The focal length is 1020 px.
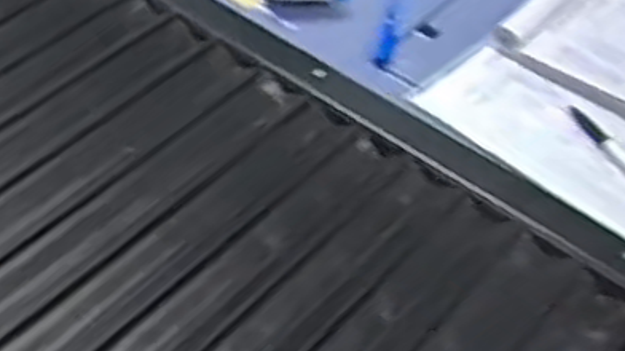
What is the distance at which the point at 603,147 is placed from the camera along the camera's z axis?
2.671ft

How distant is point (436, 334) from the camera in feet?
2.236

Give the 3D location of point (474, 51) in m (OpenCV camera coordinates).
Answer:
(0.136, -0.104, 0.875)

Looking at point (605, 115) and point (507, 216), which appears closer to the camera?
point (507, 216)

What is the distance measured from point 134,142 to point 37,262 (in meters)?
0.121

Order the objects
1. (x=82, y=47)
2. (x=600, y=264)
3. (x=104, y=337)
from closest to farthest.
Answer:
(x=104, y=337), (x=600, y=264), (x=82, y=47)

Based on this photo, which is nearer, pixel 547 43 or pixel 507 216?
pixel 507 216

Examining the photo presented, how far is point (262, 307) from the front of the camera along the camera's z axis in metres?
0.686

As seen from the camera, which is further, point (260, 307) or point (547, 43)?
point (547, 43)

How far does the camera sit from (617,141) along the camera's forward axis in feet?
2.686

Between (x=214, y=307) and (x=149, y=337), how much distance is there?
0.163 ft

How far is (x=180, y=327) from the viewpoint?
2.182 feet

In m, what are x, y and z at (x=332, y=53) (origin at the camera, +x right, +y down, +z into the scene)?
(0.016, -0.101, 0.850)

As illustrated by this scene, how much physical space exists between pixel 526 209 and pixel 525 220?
0.033ft

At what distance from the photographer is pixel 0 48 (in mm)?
813

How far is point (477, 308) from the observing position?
0.699 metres

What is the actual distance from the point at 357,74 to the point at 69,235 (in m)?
0.271

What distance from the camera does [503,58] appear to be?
2.853ft

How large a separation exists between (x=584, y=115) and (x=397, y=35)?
167mm

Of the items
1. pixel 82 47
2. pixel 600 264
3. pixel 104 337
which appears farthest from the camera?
pixel 82 47

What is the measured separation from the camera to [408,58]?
2.850 ft

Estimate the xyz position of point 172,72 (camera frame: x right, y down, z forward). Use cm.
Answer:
(-11.0, -8.1, 80.0)

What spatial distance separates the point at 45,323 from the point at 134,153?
0.535 feet
